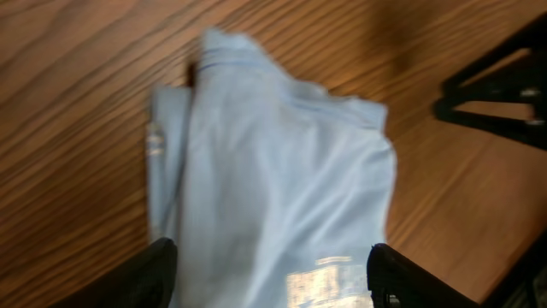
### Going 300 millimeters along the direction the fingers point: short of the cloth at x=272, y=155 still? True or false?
False

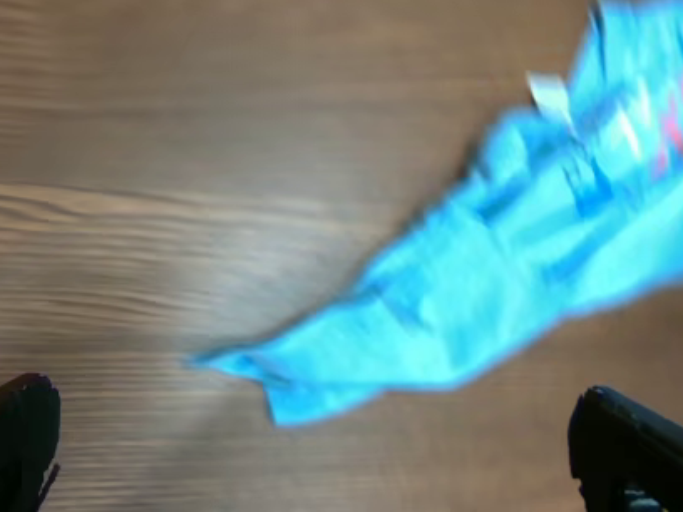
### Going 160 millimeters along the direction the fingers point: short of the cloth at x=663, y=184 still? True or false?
True

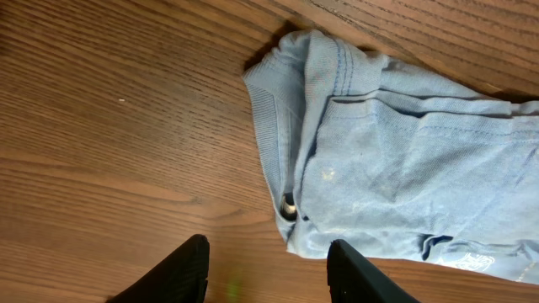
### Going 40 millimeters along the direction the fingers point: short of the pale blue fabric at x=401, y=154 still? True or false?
True

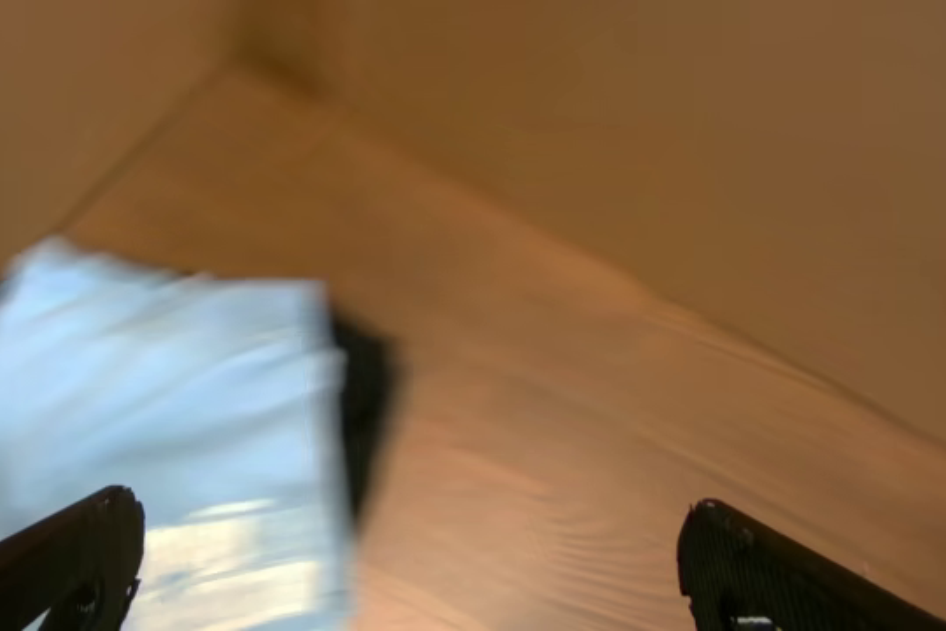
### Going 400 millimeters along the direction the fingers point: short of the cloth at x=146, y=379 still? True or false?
False

